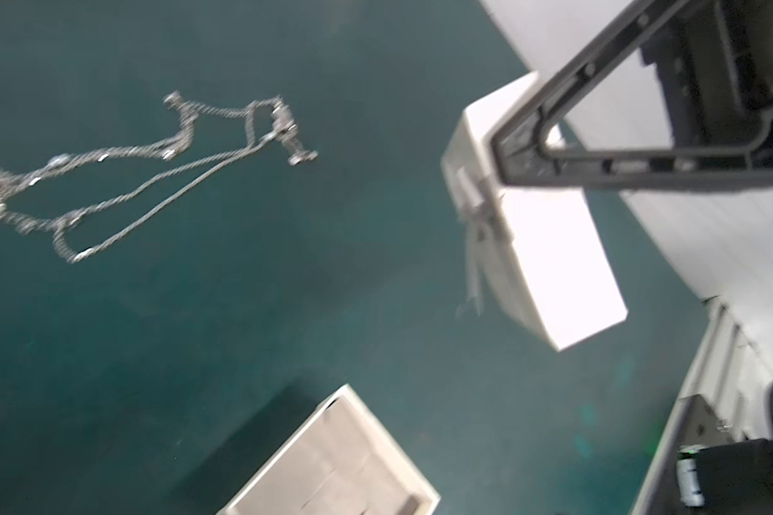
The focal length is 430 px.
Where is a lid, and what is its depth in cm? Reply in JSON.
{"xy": [553, 268], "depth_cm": 13.0}
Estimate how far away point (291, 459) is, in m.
0.196
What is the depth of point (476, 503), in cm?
25.7
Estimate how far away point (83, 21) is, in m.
0.253
